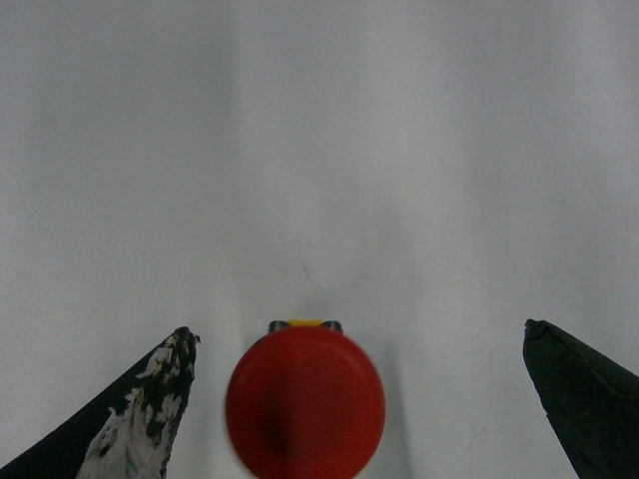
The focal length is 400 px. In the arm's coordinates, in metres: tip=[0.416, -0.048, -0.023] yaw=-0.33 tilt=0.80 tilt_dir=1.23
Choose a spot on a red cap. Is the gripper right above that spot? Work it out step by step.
Red cap: pixel (305, 402)
Where the gripper would land: (363, 339)
Offset right in the image: about -0.015 m
Offset up in the image: about -0.015 m
Image right, in the arm's axes = (cos(yaw), sin(yaw)) = (cos(-0.33), sin(-0.33)) = (0.946, -0.324)
Image up, in the arm's axes = (-sin(yaw), cos(yaw)) = (0.324, 0.946)
Move = offset right * image right + offset up * image up = -0.015 * (0.946, -0.324) + (-0.015) * (0.324, 0.946) = (-0.019, -0.009) m
Goal = tip + move = (0.416, -0.048) + (-0.019, -0.009) = (0.397, -0.057) m
Length of the move = sqrt((-0.019)^2 + (-0.009)^2) = 0.021 m
Lined up (within 0.02 m)? 0.021 >= 0.02, so no
